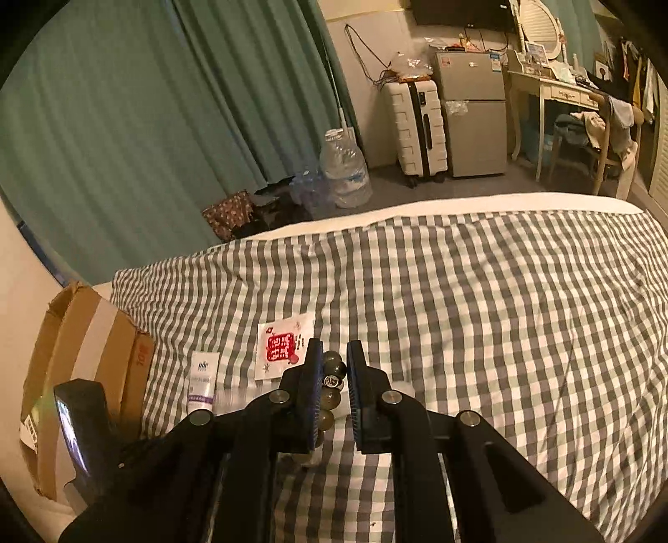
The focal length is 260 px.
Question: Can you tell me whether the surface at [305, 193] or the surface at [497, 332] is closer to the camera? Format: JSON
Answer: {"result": "surface at [497, 332]"}

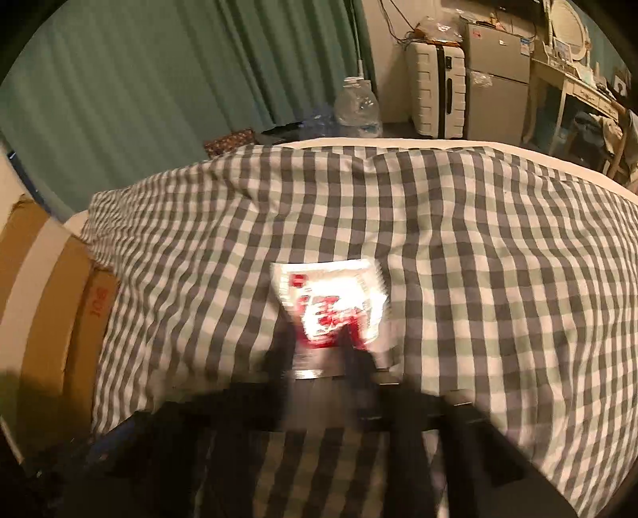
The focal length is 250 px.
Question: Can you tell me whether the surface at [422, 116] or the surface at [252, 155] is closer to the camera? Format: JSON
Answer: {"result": "surface at [252, 155]"}

